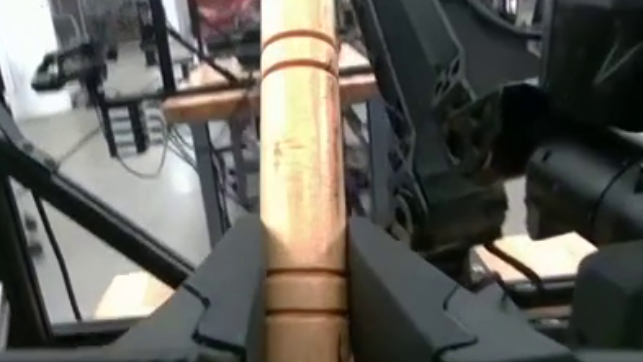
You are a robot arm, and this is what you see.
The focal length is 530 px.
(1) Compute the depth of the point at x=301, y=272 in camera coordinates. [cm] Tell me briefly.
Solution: Measured from the camera, the point at x=301, y=272 is 9.4 cm away.
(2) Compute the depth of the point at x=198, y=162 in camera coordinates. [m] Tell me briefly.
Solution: The distance between the lens and the point at x=198, y=162 is 1.716 m.
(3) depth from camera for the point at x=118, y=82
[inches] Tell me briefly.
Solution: In this image, the depth of the point at x=118, y=82 is roughly 74.1 in.
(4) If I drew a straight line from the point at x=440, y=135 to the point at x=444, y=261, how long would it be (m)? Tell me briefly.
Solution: Going straight from the point at x=440, y=135 to the point at x=444, y=261 covers 0.115 m.
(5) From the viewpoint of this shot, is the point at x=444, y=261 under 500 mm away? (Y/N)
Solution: Y
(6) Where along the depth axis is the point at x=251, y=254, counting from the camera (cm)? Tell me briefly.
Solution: The point at x=251, y=254 lies at roughly 8.7 cm from the camera.
